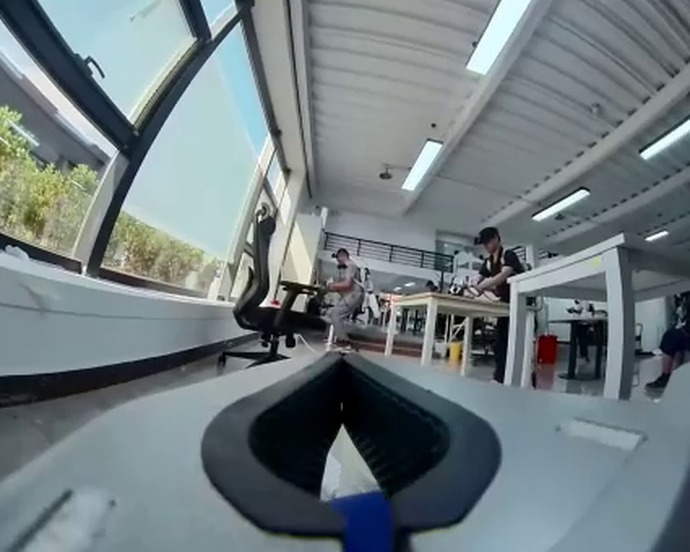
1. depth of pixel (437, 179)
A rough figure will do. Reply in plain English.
In camera coordinates, pixel (437, 179) has a depth of 3.6m.
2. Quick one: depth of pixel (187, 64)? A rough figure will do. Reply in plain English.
Along the camera's viewing axis, pixel (187, 64) is 0.9m out.
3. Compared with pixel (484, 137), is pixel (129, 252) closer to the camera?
yes
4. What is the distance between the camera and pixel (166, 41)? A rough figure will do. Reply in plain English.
The picture puts pixel (166, 41) at a depth of 0.7m.
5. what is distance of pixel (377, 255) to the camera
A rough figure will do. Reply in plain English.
From the look of it, pixel (377, 255) is 4.6m from the camera.
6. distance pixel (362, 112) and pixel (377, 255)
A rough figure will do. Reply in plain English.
The distance of pixel (362, 112) from pixel (377, 255) is about 2.7m.
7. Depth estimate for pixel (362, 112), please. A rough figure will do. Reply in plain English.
Measured from the camera, pixel (362, 112) is 2.5m away.
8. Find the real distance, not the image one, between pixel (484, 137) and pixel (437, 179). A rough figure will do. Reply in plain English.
As the crow flies, pixel (484, 137) to pixel (437, 179) is 1.1m.
